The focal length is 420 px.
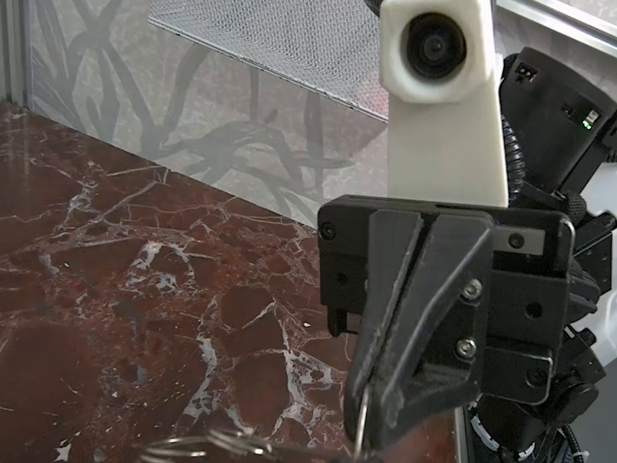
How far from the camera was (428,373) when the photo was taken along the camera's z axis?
148 mm

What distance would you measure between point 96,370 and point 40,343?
5.2 cm

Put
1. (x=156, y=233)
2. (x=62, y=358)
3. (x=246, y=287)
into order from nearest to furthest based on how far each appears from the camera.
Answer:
(x=62, y=358) → (x=246, y=287) → (x=156, y=233)

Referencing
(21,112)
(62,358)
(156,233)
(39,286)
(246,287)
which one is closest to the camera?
(62,358)

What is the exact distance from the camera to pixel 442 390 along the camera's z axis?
13.6 centimetres

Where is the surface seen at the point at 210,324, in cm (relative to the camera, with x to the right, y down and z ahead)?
(-9.6, 9.0, 45.1)

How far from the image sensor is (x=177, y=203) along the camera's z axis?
1.996 feet

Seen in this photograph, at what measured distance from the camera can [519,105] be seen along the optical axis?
0.686 feet

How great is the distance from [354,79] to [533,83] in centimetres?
34.7

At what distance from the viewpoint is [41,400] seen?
347 mm

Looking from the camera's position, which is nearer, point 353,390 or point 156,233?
point 353,390

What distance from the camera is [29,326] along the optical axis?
1.299ft

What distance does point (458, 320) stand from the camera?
14.6 centimetres

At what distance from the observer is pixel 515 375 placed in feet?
0.51

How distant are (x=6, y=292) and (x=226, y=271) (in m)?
0.20

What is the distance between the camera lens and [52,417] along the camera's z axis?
0.34m

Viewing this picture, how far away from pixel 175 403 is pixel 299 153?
1.375 ft

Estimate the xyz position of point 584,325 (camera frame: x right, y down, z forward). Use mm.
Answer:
(224, 71, 318)

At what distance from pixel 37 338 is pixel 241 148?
1.324 feet

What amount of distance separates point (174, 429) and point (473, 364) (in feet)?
0.92

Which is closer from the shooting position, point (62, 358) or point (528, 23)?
point (62, 358)

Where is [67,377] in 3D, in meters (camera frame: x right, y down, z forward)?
(-0.191, 0.111, 0.367)

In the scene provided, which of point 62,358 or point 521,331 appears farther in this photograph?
point 62,358
